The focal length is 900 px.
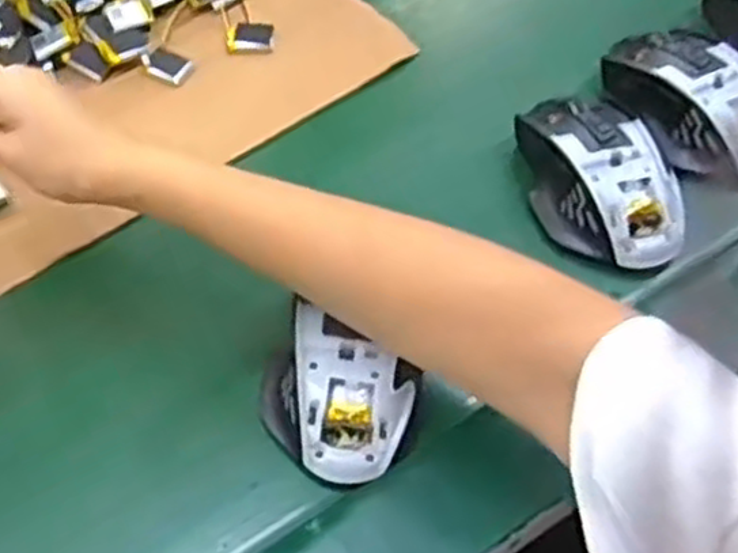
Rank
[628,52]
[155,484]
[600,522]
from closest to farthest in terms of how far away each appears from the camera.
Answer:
[600,522] → [155,484] → [628,52]

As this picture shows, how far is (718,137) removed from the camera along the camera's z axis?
553 millimetres

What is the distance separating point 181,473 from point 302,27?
328 millimetres

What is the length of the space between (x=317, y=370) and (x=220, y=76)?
248 millimetres

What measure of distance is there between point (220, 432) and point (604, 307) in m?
0.183

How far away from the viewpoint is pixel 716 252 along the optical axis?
523 millimetres

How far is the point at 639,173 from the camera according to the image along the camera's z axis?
1.719 feet

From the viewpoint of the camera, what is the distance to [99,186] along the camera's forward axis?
0.423 m

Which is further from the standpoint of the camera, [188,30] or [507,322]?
[188,30]

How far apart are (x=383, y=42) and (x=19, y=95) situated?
0.270 meters

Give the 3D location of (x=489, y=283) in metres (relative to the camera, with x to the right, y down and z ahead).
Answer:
(0.047, 0.002, 0.392)

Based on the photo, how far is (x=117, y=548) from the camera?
40.8 cm

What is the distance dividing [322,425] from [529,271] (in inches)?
4.67

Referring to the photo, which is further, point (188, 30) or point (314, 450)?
point (188, 30)

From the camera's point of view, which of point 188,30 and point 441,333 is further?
point 188,30

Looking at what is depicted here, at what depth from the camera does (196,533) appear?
41.7 cm

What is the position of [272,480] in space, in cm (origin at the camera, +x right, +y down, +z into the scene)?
(-4.7, 9.5, 43.1)

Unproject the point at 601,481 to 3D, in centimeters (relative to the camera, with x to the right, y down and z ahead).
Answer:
(8.0, 7.3, 35.7)

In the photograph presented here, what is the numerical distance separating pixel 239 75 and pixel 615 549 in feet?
1.212

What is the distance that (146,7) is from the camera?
2.012ft

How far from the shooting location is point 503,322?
1.285ft

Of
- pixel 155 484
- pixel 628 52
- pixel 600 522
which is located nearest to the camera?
pixel 600 522

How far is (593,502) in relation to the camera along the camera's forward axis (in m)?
0.366
